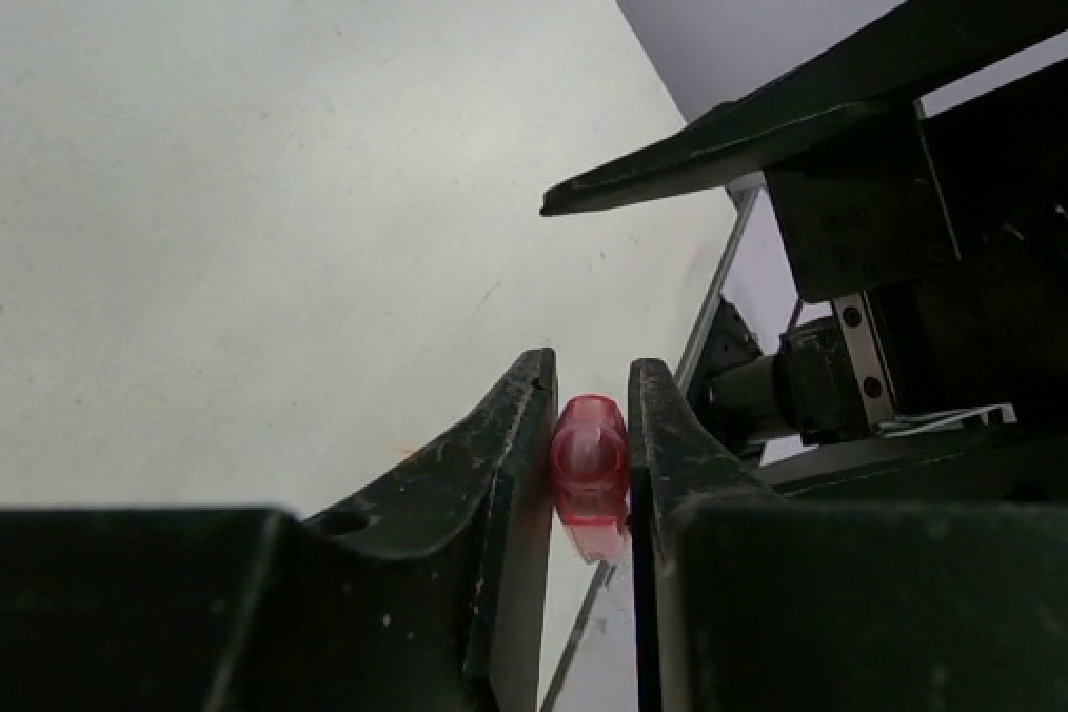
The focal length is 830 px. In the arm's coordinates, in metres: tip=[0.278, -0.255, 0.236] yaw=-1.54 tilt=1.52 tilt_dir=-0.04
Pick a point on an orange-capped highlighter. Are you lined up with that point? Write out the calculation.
Orange-capped highlighter: at (590, 468)
Where the gripper would land, going straight down: (57, 564)
Offset right in the image: about -0.011 m (measured in the arm's xy plane; from this camera angle, the point appears right of the landing spot)
Offset up in the image: about -0.023 m (measured in the arm's xy plane; from this camera angle, the point appears above the landing spot)
Image right, in the arm's axes = (cos(yaw), sin(yaw)) = (cos(-1.54), sin(-1.54)) = (0.031, -1.000)
Image up, in the arm's axes = (-sin(yaw), cos(yaw)) = (1.000, 0.031)
Move = offset right * image right + offset up * image up = -0.011 * (0.031, -1.000) + (-0.023) * (1.000, 0.031) = (-0.023, 0.010) m
Goal = tip + move = (0.278, -0.255) + (-0.023, 0.010) = (0.255, -0.245) m
Distance to move = sqrt((-0.023)^2 + 0.010^2) = 0.025 m
Lined up (within 0.02 m)? 0.025 >= 0.02, so no
